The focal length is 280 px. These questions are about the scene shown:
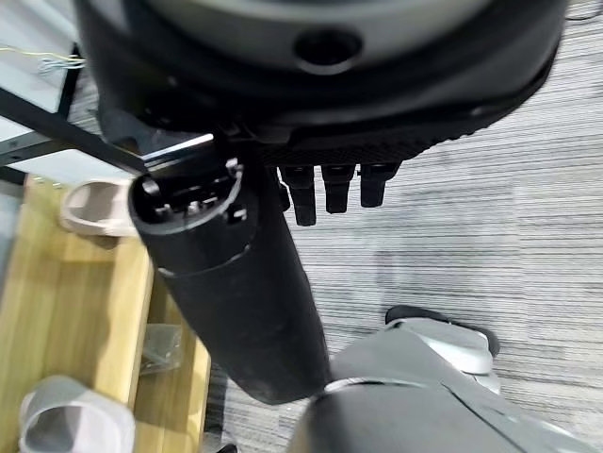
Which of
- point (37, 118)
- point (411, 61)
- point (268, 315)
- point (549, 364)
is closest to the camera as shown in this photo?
point (411, 61)

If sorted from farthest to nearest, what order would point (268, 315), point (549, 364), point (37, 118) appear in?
1. point (549, 364)
2. point (37, 118)
3. point (268, 315)

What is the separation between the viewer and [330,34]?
0.143ft

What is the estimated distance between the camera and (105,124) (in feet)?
0.20

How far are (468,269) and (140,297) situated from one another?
591 mm

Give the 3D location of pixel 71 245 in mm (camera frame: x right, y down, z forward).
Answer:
(-449, 24, 558)

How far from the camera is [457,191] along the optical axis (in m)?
0.59

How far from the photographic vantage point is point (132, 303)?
0.47 metres

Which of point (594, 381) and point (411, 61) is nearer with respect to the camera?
point (411, 61)

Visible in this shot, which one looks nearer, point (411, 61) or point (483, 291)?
point (411, 61)

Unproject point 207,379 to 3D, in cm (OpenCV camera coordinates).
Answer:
(-19.4, 30.3, 59.4)

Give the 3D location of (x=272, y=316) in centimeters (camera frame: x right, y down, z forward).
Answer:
(-0.8, 2.3, 7.8)

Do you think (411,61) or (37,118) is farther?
(37,118)

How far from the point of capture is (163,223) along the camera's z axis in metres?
0.06

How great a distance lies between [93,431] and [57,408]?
0.248 ft

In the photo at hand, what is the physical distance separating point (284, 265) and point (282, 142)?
1.24 inches

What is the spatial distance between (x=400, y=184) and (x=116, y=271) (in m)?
0.58

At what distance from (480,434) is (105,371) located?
54.3cm

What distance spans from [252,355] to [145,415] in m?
0.70

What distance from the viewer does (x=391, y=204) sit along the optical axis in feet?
2.06

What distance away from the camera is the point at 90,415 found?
413 millimetres

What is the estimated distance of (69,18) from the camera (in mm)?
1066

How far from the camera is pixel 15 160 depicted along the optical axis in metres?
0.41
